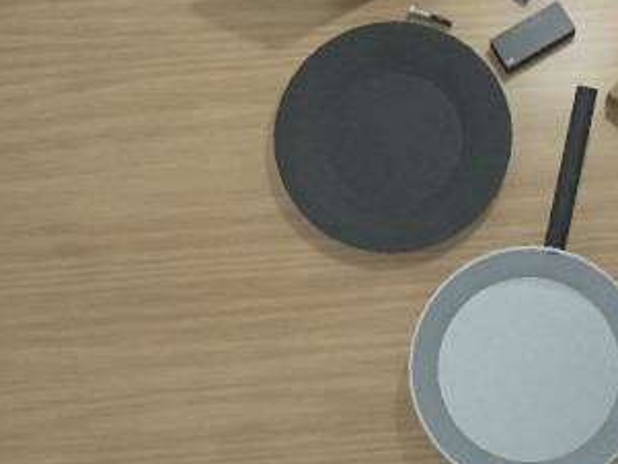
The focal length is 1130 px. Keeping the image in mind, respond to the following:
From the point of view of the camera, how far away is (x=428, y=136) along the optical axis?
1.193 meters

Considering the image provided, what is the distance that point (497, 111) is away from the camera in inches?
46.11

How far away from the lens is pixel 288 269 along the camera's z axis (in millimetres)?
1198

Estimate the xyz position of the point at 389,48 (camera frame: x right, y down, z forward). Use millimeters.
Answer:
(85, -196, 1206)

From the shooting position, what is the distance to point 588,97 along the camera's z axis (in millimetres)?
1103

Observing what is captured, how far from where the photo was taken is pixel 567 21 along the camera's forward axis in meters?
1.168

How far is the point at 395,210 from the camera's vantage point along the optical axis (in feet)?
3.886

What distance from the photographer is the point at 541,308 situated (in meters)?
1.147

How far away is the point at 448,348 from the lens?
1156mm

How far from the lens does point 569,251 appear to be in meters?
1.155
